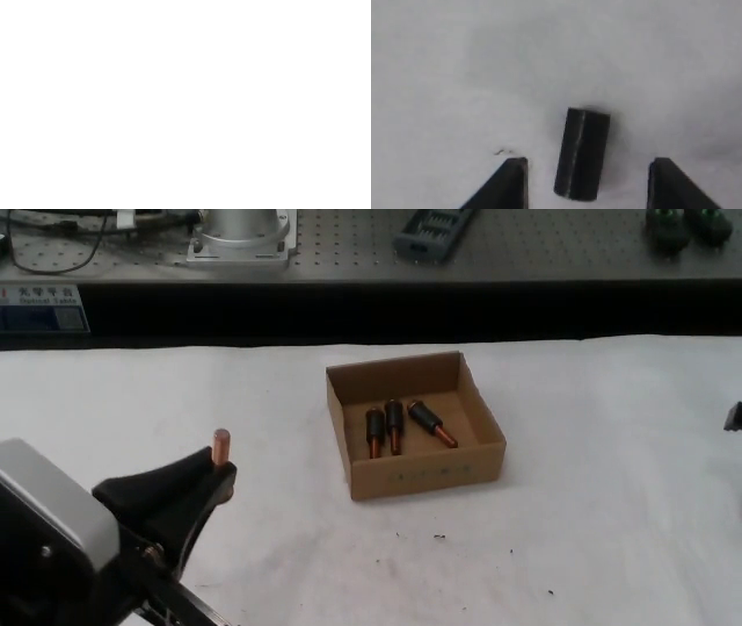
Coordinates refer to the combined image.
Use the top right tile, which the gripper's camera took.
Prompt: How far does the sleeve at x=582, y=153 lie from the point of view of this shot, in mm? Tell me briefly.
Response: The estimated depth of the sleeve at x=582, y=153 from the camera is 158 mm.

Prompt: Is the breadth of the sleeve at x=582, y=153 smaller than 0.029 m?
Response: yes

